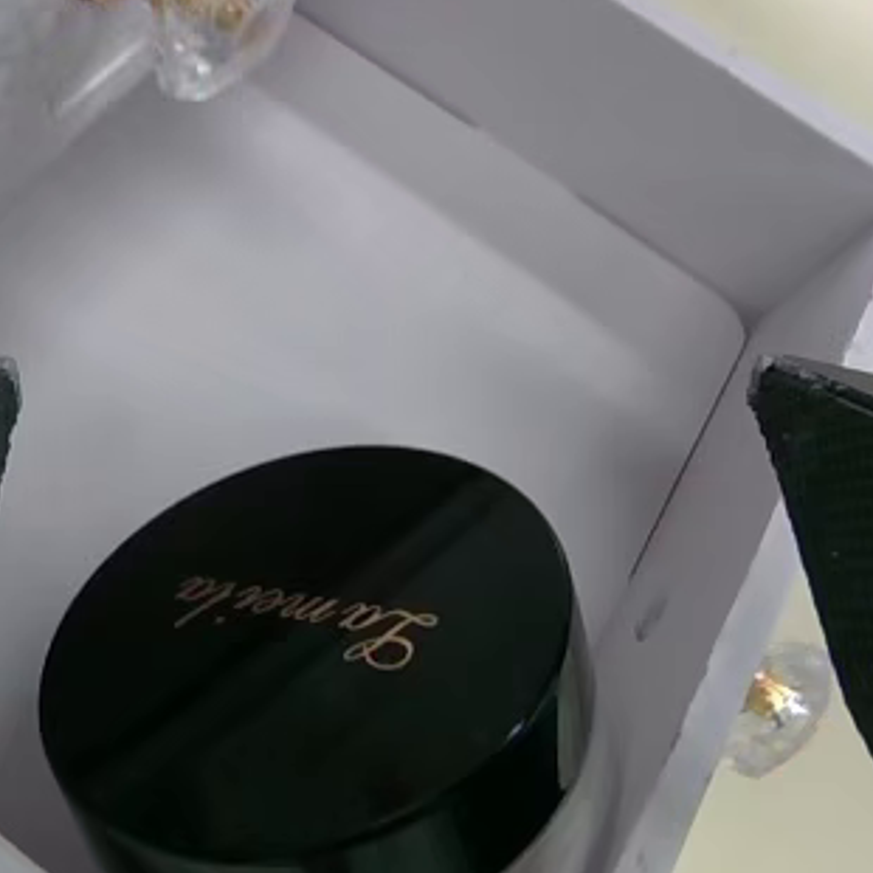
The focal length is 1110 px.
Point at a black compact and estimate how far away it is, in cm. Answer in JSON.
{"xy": [316, 691], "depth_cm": 8.6}
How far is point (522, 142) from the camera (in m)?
0.18
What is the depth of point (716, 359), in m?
0.18
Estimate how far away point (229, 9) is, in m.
0.10
